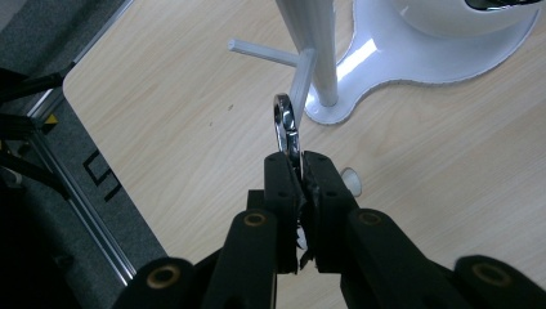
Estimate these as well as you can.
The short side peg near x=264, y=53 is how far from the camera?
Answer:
171 millimetres
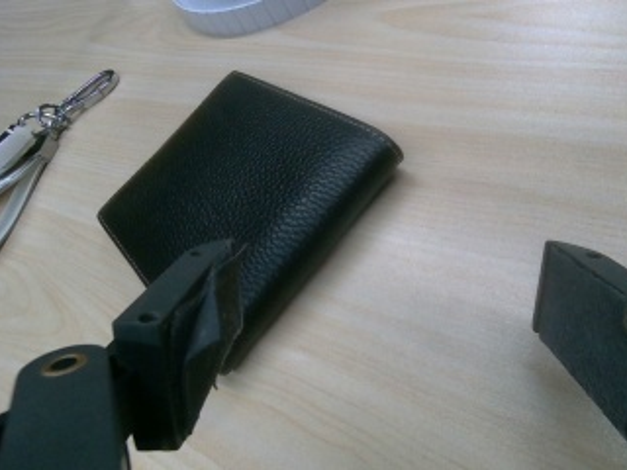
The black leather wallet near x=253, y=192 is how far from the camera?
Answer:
166 millimetres
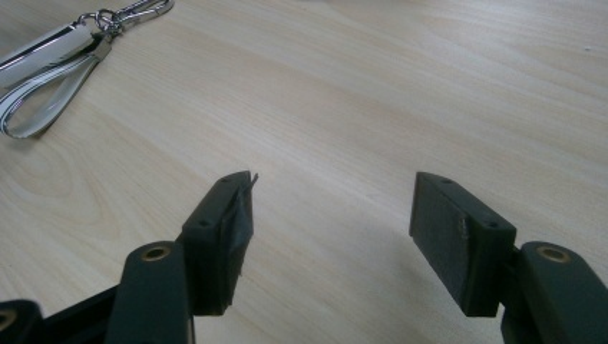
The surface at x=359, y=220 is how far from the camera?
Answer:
137 millimetres
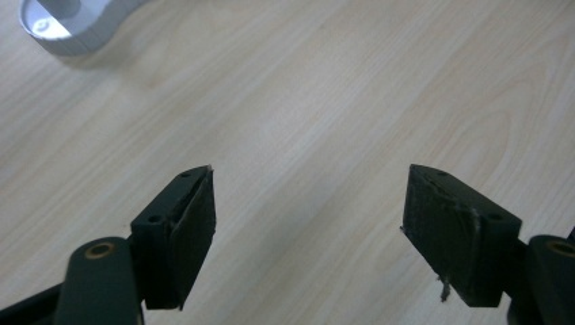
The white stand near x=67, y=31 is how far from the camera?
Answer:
187 millimetres
